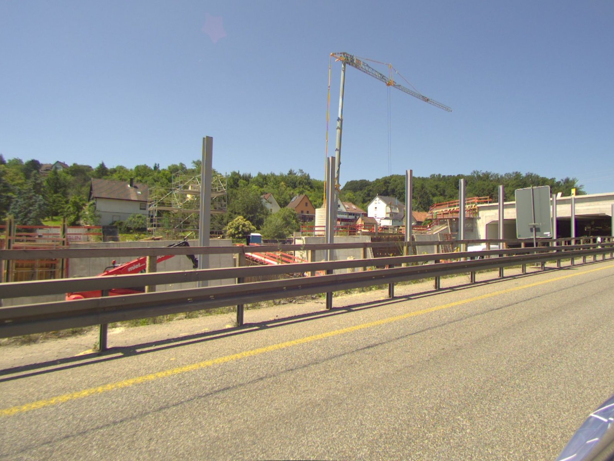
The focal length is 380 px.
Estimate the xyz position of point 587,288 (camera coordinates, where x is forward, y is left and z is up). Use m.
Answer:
(10.08, -7.25, -1.44)

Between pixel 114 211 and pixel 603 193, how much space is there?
3197 inches

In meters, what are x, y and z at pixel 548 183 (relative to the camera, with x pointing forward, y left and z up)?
(15.51, -9.66, 1.81)

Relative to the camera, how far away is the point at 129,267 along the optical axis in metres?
18.2

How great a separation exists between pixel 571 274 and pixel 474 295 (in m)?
6.68

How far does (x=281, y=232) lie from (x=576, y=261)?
54.5 meters

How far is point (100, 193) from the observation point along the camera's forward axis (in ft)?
248

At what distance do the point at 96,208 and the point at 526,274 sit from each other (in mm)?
78999

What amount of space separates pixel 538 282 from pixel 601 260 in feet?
40.2

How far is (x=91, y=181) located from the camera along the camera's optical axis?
77.4 metres

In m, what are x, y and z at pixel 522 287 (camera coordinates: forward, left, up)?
(10.01, -5.56, -1.41)

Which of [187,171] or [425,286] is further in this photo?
[187,171]

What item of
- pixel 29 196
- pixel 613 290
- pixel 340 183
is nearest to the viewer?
pixel 613 290

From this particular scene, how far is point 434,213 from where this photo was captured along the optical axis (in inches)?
2579

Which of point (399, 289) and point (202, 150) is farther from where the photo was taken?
point (202, 150)

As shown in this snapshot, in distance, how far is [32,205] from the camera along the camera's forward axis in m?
46.5

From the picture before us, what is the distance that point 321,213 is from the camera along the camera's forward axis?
56789mm

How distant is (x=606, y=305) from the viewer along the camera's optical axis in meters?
7.70

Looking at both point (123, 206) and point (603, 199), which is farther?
point (123, 206)

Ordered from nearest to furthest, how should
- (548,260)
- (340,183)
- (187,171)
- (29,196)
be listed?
(548,260) → (187,171) → (29,196) → (340,183)

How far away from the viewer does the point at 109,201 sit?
249 ft

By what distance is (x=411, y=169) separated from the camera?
56.6 feet

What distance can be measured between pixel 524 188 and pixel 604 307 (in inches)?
381
